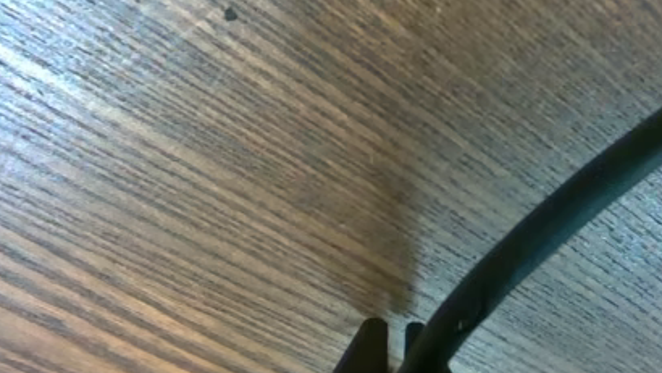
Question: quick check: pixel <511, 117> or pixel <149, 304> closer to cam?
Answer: pixel <511, 117>

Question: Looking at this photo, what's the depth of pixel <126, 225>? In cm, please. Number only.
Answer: 9.5

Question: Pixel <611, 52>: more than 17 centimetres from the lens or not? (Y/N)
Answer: N

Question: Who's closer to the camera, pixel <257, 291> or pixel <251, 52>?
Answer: pixel <251, 52>

